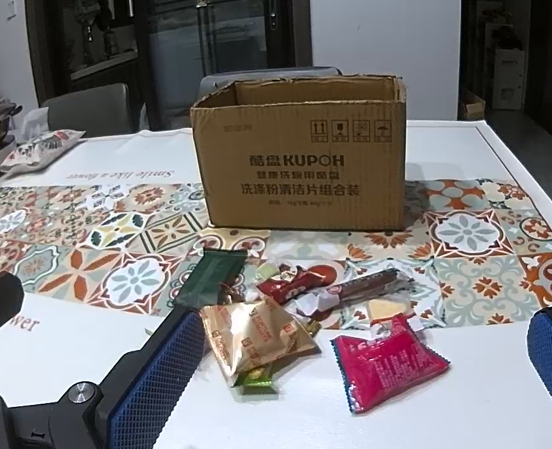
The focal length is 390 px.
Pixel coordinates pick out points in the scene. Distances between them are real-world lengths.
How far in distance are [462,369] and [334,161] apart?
237 mm

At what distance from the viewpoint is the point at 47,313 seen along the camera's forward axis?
380mm

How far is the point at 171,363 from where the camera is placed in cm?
9.8

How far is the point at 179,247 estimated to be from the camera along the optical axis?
1.511 feet

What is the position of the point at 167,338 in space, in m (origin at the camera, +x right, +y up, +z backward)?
(-0.030, -0.030, -0.099)

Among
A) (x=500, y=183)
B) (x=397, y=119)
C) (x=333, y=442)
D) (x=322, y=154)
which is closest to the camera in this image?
(x=333, y=442)

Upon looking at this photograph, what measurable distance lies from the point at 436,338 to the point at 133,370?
26.6cm

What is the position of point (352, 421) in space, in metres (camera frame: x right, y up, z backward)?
(0.046, -0.136, -0.243)

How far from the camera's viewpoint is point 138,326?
0.353m

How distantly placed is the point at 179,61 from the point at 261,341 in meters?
1.705

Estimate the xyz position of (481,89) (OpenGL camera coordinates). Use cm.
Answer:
(190.8, 128.4, -319.4)

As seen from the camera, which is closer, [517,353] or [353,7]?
[517,353]

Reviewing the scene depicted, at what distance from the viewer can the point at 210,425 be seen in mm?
256

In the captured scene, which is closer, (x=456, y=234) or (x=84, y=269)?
(x=456, y=234)

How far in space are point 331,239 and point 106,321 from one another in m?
0.259

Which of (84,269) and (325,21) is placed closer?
(84,269)

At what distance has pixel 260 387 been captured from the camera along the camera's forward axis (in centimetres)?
28.0

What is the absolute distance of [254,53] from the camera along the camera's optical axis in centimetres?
160.1

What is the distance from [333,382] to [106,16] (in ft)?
12.071

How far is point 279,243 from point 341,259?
7.6 cm

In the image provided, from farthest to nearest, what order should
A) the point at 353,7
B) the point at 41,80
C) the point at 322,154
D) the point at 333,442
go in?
the point at 41,80 → the point at 353,7 → the point at 322,154 → the point at 333,442

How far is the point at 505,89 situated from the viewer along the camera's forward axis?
118.17 inches

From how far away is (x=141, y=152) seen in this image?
0.793 metres
